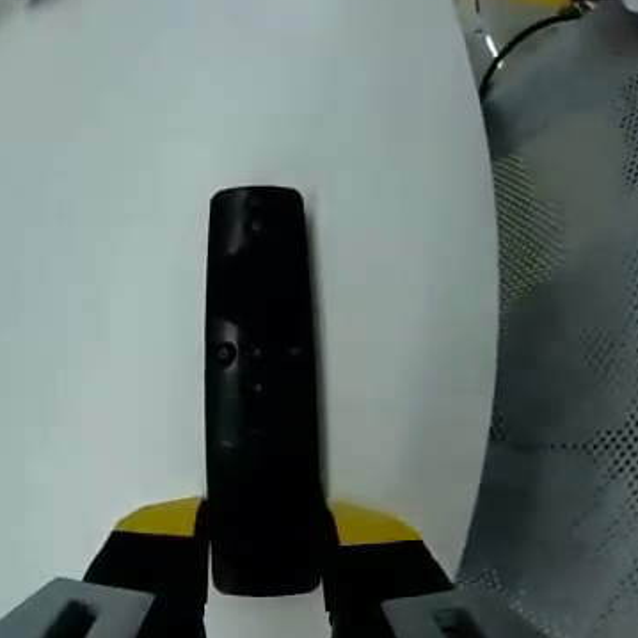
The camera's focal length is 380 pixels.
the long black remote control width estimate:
1.4 inches
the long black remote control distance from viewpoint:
4.5 inches
